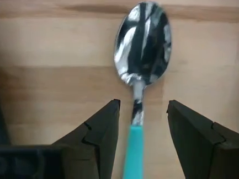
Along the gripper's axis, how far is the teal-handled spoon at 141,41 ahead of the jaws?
1.9 centimetres
